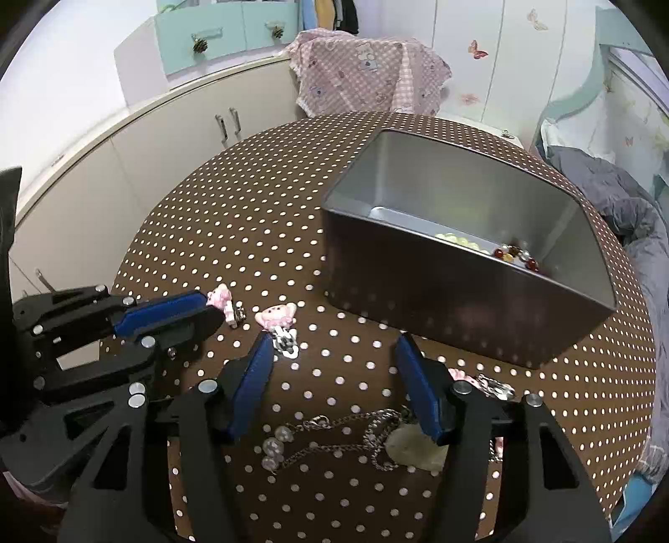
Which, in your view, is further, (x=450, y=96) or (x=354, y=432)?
(x=450, y=96)

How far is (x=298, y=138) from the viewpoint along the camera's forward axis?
28.5 centimetres

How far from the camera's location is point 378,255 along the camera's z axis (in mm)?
99

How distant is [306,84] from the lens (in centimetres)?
88.4

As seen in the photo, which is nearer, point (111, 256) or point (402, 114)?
point (402, 114)

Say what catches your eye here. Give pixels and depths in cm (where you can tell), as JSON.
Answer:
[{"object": "grey metal box", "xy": [439, 292], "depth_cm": 10.0}, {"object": "silver chain necklace", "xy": [356, 438]}]

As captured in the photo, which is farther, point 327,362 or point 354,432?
point 327,362

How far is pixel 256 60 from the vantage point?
72.8cm

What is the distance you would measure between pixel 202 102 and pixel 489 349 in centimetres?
85.2

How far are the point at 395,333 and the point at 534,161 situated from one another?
357 mm

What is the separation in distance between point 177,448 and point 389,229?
146 millimetres

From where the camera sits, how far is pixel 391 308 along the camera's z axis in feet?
0.403

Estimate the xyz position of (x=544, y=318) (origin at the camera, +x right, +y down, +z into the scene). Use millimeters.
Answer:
(89, 19, 81)

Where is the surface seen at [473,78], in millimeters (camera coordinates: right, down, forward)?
(837, -1159, 1038)

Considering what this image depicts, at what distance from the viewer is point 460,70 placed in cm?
104.2

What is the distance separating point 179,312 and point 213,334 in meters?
0.024

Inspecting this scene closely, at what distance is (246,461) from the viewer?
93 millimetres

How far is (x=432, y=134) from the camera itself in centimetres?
29.6
